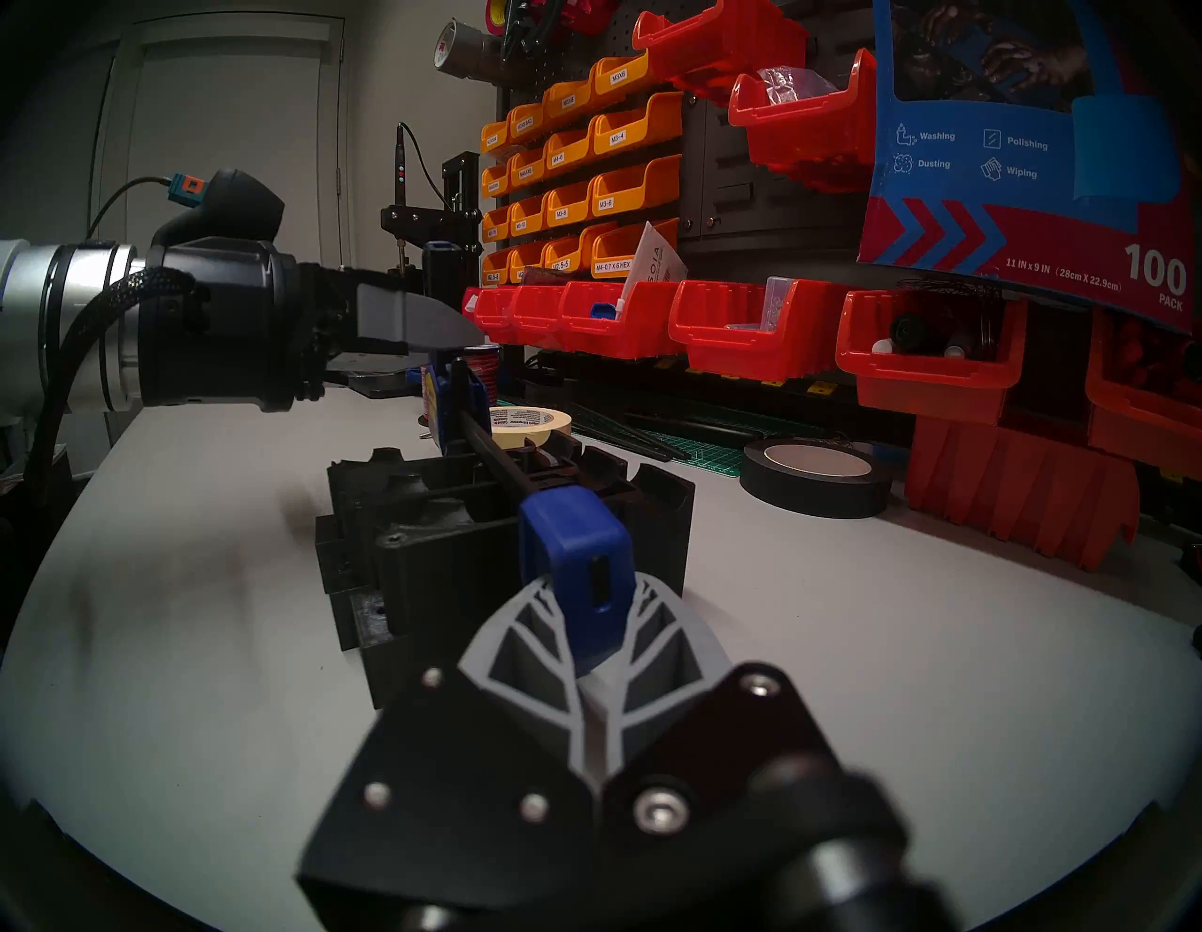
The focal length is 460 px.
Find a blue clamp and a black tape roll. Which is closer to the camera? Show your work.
Blue clamp: at (569, 539), depth ≈ 10.9 cm
Black tape roll: at (811, 477), depth ≈ 30.2 cm
Comparison: 10.9 < 30.2
Closer: blue clamp
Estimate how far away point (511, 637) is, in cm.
9.1
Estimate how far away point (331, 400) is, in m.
0.647
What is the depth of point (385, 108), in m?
1.502
